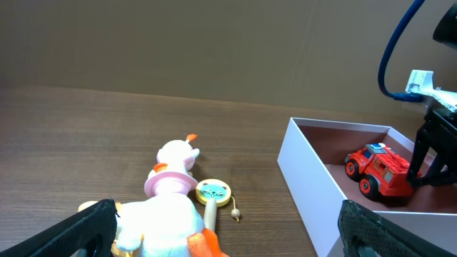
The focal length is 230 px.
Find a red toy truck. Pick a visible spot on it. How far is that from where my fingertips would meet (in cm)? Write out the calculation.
Where the fingertips would meet: pixel (226, 211), depth: about 9.5 cm
Red toy truck: pixel (376, 167), depth: about 35.7 cm
Forward = object depth - fingertip depth = 35.7 - 9.5 = 26.2 cm
Right of the fingertips: about 23.1 cm
Down from the fingertips: about 2.6 cm
Distance = sqrt(forward^2 + right^2 + down^2) = sqrt(26.2^2 + 23.1^2 + 2.6^2) = 35.0 cm
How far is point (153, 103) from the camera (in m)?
0.561
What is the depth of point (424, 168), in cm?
31.7
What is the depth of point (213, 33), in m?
0.544
